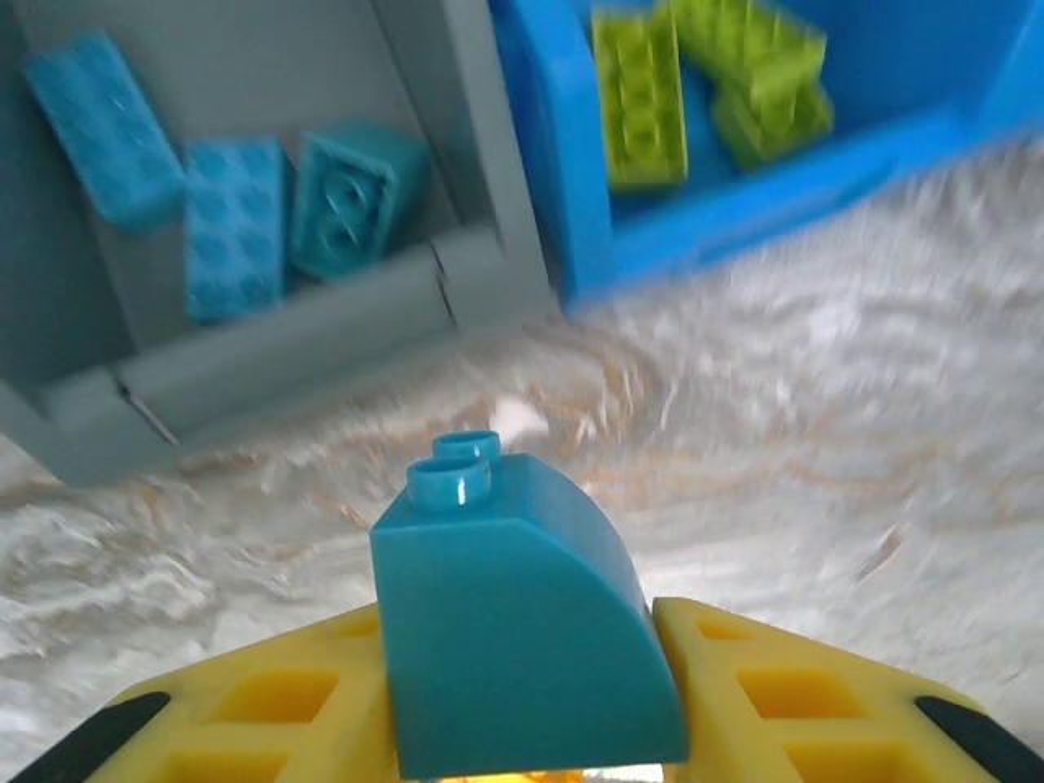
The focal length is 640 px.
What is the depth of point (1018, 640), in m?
0.241
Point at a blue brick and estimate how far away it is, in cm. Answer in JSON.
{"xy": [85, 88], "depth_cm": 22.3}
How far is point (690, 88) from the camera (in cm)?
25.6
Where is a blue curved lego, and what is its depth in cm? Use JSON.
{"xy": [509, 586], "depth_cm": 6.8}
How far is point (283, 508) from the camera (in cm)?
23.1
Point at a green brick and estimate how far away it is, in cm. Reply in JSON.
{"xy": [752, 48], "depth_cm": 23.2}
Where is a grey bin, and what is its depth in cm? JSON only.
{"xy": [118, 387], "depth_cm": 17.2}
